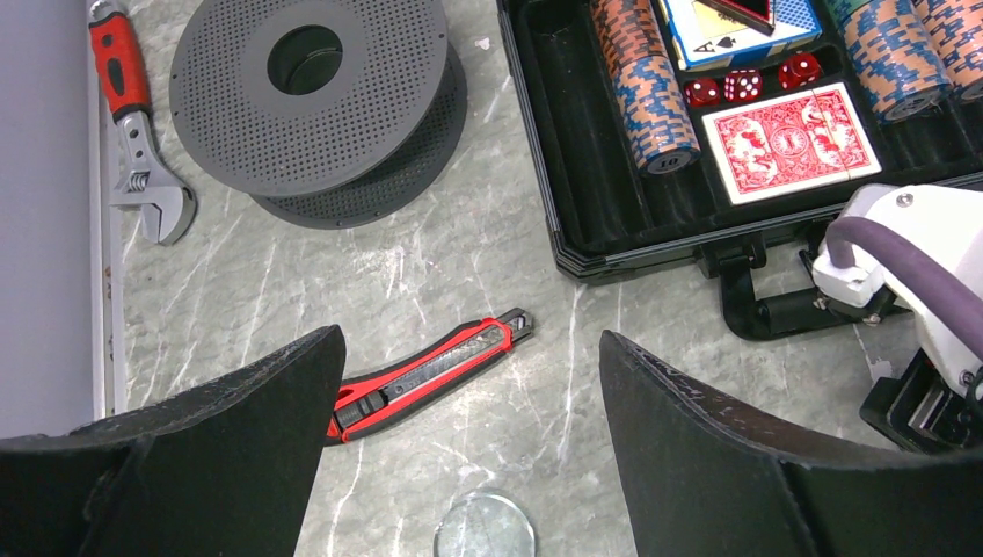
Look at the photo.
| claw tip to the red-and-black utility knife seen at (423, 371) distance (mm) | 188 |
